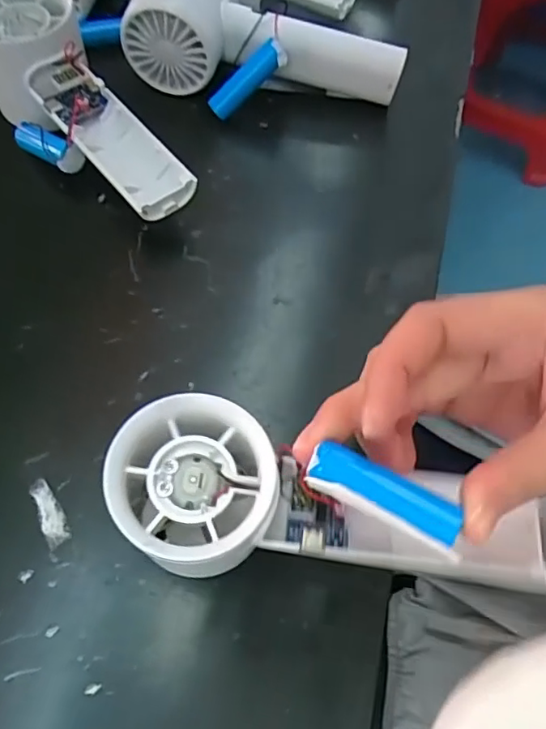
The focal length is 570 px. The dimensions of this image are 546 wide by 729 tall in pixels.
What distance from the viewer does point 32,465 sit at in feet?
0.786

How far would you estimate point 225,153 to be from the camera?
1.075ft

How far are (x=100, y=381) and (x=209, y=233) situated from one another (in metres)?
0.099

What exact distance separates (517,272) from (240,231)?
1644 mm

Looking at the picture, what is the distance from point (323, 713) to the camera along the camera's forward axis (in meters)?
0.205

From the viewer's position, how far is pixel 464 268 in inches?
66.25

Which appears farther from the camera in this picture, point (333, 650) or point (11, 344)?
point (11, 344)

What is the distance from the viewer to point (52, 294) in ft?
0.911

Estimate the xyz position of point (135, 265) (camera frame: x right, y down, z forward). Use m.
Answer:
(-0.070, -0.050, 0.289)

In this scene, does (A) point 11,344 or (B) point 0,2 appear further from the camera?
(B) point 0,2

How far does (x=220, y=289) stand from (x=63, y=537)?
0.447ft

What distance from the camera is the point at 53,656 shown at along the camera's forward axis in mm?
206

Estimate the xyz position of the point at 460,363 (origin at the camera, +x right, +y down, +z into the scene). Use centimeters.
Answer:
(6.2, 0.0, 18.9)

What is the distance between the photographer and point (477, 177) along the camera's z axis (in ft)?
4.924

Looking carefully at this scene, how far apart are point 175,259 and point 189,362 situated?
6.0 centimetres

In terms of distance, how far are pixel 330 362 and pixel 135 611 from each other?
139 mm

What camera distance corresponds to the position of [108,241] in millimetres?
295

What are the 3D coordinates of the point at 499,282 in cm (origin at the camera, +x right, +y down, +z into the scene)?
(67.7, -24.4, 173.2)

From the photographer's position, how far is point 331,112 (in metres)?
0.355

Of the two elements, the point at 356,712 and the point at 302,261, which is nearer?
the point at 356,712

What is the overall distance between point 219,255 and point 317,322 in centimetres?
6.3

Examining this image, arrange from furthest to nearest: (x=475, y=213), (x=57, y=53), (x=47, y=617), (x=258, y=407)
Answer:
1. (x=475, y=213)
2. (x=57, y=53)
3. (x=258, y=407)
4. (x=47, y=617)

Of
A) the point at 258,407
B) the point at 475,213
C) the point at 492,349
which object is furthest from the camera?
the point at 475,213
